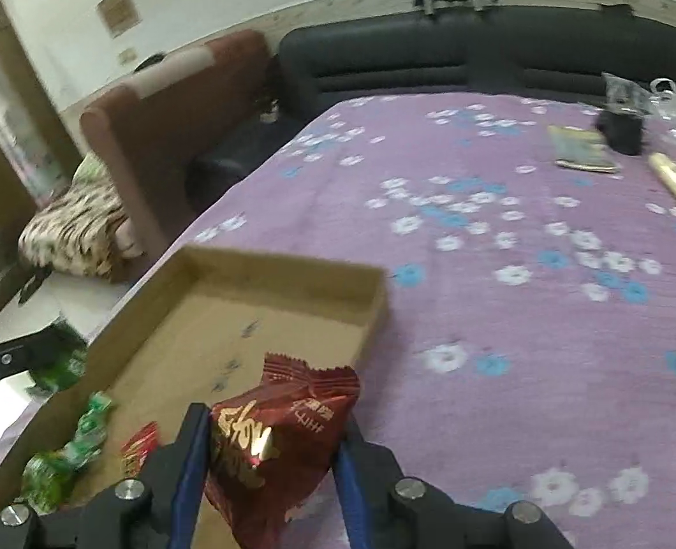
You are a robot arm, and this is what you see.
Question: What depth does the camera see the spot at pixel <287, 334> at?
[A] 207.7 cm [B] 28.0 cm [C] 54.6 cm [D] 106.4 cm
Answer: B

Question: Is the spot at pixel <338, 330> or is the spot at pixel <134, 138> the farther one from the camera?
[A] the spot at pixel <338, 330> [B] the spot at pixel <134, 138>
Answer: B

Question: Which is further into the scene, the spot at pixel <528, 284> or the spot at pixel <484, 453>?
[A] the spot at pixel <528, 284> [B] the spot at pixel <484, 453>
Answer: A

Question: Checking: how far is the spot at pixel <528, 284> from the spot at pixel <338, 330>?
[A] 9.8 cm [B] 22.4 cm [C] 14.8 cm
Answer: C

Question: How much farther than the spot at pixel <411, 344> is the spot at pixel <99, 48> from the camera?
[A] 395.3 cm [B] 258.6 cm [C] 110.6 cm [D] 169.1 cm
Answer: D

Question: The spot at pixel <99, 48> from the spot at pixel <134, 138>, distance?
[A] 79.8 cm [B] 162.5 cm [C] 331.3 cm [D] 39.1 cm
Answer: B

